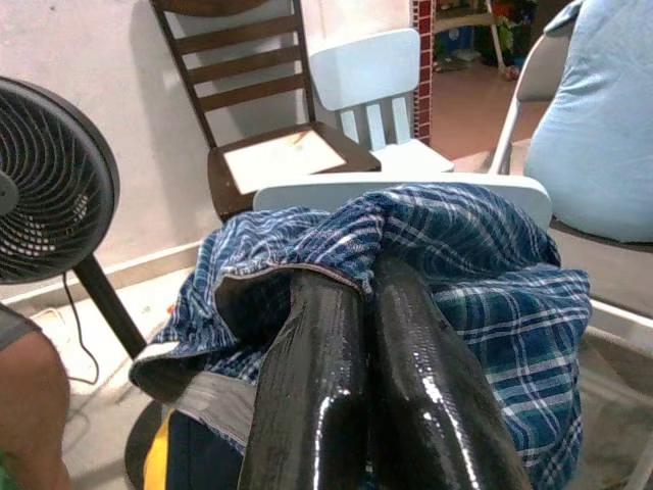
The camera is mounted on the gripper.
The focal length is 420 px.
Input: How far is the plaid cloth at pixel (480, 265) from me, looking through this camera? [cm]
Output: 12.9 cm.
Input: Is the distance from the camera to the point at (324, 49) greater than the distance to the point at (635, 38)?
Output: yes
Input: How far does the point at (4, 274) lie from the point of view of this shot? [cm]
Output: That's 53.2 cm.
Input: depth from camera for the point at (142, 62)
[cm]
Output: Approximately 110.8 cm.
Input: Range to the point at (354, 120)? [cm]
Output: Around 134.1 cm.
